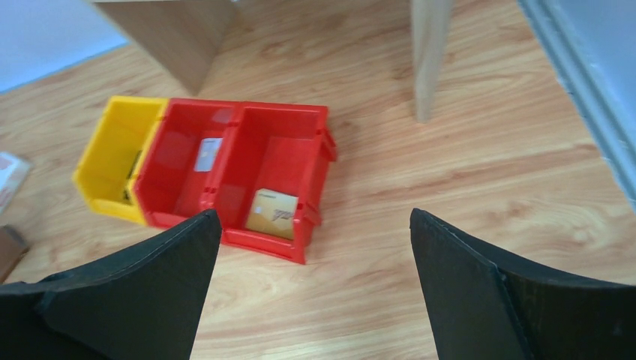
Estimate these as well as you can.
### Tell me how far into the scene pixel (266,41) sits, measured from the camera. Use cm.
Looks like 55.0 centimetres.

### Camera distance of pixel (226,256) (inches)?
Pixel (226,256) sits about 17.0 inches away.

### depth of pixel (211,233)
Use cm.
Maybe 13.6 centimetres.

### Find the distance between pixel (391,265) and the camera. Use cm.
36.9 centimetres.

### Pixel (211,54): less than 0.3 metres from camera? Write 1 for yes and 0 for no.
0

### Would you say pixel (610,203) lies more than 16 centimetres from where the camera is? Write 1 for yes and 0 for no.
1

